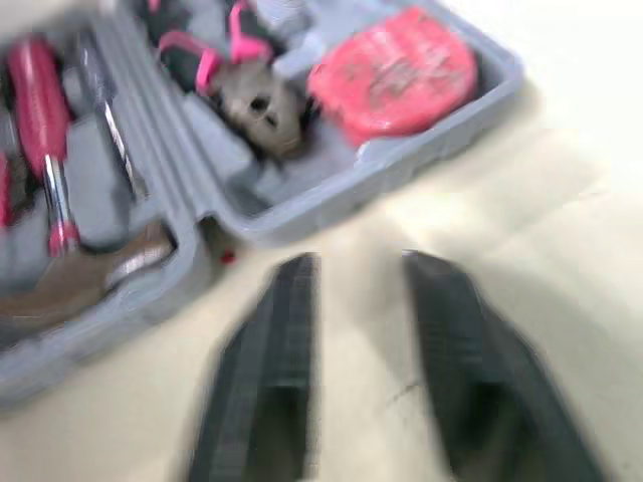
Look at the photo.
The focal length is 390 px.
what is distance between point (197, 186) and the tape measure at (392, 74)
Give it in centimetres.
8.6cm
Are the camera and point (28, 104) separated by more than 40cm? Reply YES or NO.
NO
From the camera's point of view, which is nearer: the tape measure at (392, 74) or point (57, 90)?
The tape measure at (392, 74)
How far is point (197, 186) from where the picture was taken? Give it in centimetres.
14.8cm
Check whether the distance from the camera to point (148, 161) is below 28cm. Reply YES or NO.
YES
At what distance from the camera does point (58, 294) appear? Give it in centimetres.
13.3cm
